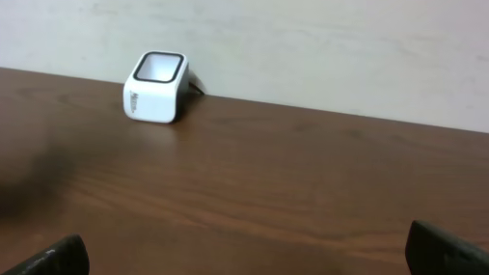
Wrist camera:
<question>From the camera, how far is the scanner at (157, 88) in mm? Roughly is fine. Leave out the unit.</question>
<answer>492</answer>
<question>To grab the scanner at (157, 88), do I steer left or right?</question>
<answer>left</answer>
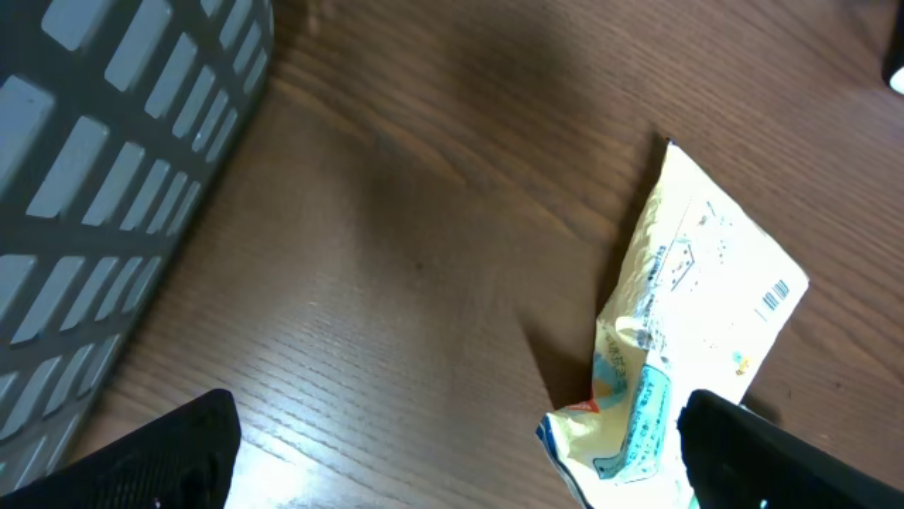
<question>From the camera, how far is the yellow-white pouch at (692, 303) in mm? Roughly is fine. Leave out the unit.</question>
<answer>246</answer>
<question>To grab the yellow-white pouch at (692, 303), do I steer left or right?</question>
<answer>right</answer>
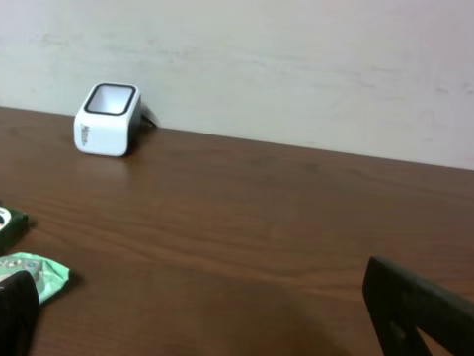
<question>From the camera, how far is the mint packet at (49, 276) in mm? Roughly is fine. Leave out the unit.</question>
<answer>278</answer>
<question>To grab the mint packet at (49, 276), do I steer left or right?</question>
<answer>left</answer>
